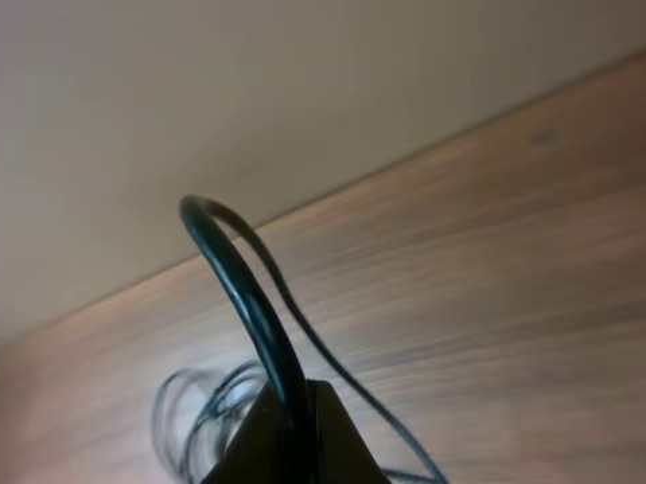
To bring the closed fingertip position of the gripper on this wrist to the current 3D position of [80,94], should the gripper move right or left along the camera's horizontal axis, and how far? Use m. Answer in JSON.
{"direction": "left", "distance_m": 0.220}

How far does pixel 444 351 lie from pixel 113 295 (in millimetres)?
577

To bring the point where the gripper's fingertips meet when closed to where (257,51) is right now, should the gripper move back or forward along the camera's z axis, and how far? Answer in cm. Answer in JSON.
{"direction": "forward", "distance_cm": 28.8}

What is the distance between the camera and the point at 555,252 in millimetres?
425

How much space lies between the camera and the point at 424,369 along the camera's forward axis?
1.463ft

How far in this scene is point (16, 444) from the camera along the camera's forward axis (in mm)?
740

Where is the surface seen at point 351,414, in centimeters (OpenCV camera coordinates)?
(3.0, 18.4, 46.6)

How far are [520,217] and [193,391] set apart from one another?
46.0 centimetres

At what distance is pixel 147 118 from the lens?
42.8cm

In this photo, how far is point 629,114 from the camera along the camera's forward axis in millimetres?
434

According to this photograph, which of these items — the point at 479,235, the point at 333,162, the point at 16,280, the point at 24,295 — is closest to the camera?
the point at 479,235

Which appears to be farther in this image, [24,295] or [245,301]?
[24,295]

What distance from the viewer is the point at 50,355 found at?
30.73 inches

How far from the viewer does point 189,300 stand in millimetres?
648

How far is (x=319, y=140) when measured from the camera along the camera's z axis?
495mm

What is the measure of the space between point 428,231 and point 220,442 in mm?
360

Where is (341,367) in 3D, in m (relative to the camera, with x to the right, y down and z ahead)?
(0.020, 0.141, 0.490)

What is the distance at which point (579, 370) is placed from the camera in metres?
0.383

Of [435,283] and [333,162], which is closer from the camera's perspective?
[435,283]

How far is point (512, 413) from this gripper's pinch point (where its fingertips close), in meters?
0.366

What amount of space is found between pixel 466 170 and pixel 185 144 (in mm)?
314

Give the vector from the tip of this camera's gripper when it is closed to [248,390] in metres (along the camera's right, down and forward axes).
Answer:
(-0.088, 0.151, 0.445)

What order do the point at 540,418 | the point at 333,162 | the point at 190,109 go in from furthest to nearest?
1. the point at 333,162
2. the point at 190,109
3. the point at 540,418

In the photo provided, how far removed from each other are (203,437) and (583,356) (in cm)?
43.8

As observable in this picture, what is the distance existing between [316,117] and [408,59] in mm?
107

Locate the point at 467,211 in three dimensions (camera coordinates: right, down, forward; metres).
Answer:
(0.156, -0.033, 0.482)

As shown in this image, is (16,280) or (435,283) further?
(16,280)
